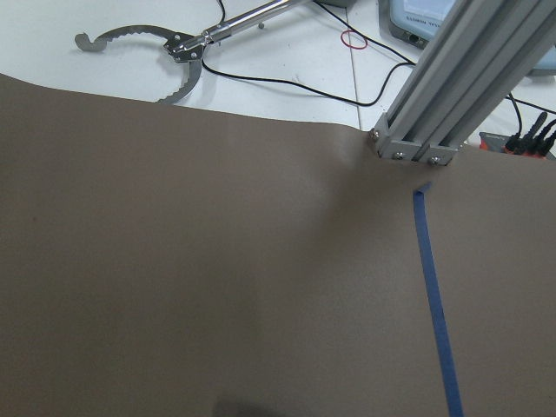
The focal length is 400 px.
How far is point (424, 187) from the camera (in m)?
0.342
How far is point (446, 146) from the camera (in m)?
0.337
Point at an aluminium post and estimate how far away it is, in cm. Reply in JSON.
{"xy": [433, 113], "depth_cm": 30.3}
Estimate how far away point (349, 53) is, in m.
0.585
